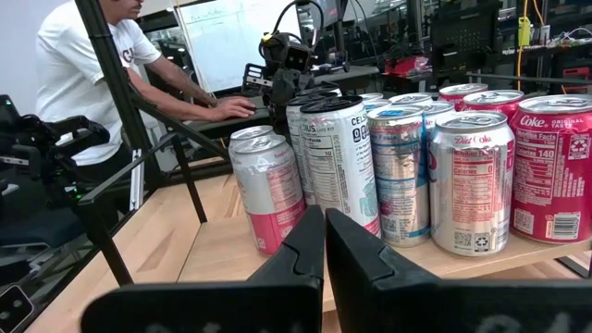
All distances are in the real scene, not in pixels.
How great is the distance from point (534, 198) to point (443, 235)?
0.264 ft

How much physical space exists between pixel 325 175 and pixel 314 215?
160mm

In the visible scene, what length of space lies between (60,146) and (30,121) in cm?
8.1

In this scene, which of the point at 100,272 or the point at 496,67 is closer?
the point at 100,272

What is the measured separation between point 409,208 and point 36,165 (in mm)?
844

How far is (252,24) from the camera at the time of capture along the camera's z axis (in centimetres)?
301.9

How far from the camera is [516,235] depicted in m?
0.279

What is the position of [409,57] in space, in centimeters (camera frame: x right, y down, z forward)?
(97.9, -99.1, 272.1)

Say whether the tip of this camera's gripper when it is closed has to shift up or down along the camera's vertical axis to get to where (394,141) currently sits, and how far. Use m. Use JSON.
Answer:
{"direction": "up", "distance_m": 0.040}

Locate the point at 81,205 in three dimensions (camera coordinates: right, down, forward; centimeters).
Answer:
(-15.4, 2.8, 20.7)

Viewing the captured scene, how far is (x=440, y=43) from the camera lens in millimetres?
2200

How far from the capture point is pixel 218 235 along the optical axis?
39.7 cm

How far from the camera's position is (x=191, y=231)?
1.689 ft

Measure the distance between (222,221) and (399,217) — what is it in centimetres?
25.5

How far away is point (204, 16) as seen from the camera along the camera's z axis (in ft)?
9.876

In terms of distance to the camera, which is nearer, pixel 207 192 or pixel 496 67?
pixel 207 192

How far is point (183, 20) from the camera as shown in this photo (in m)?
3.023

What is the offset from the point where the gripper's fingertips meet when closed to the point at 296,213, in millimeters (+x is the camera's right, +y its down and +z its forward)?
(-16, 30, 202)

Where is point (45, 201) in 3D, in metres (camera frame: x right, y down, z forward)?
(-0.689, 0.093, 0.796)

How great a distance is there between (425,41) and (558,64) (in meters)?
1.123

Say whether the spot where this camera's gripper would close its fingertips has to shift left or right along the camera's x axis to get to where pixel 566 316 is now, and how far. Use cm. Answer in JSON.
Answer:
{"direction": "right", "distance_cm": 2.1}

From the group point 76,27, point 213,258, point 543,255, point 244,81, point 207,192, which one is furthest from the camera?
point 76,27

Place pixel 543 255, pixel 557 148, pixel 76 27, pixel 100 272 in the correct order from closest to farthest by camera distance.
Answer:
1. pixel 557 148
2. pixel 543 255
3. pixel 100 272
4. pixel 76 27

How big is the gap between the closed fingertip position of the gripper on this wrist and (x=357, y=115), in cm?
14.4

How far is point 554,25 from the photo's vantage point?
8.958 feet

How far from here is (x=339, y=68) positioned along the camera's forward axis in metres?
1.275
